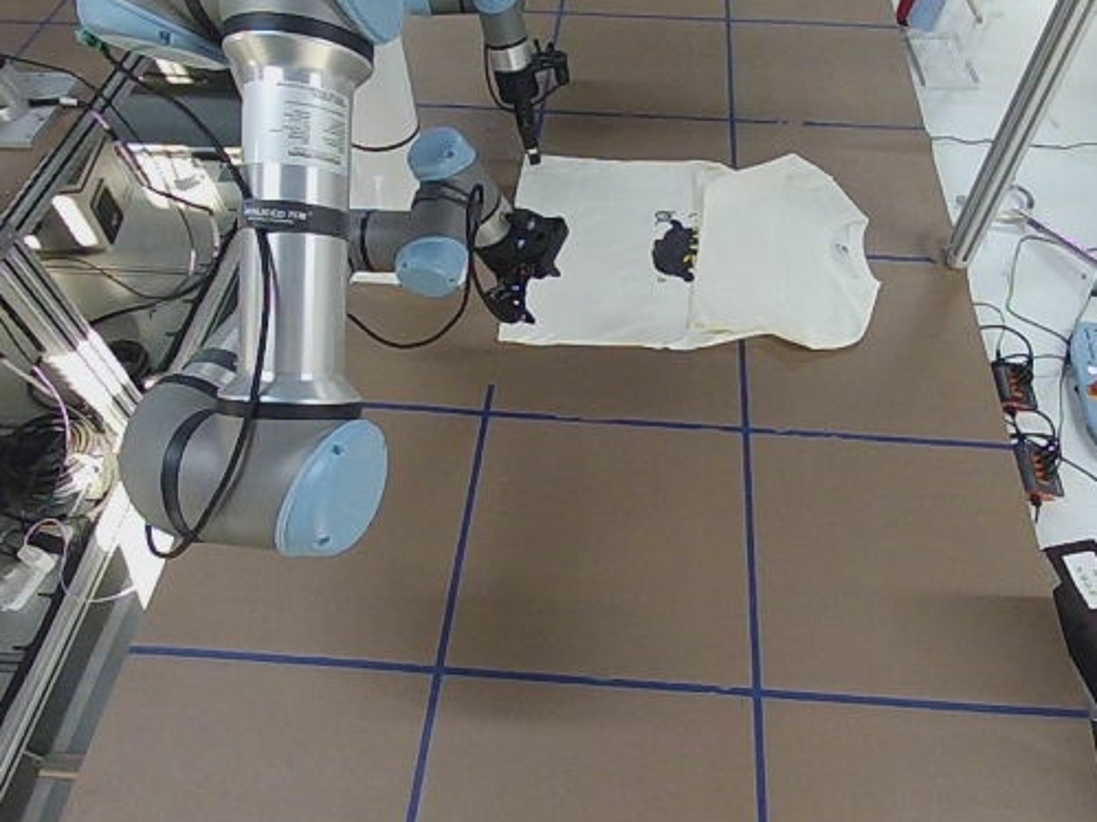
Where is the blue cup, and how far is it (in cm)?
(928, 9), 194.4 cm
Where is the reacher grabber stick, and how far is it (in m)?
(1016, 214), 1.667 m
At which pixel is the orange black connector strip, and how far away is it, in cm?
(1036, 451), 128.9 cm
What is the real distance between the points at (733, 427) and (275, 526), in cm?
76.2
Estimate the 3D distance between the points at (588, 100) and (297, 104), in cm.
122.5
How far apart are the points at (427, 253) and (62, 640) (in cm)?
146.8
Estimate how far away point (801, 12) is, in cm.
195.8
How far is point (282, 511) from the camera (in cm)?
63.8
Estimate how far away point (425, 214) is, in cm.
94.5
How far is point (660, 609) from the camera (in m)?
1.068
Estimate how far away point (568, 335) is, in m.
1.335
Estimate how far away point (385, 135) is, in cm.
125.1
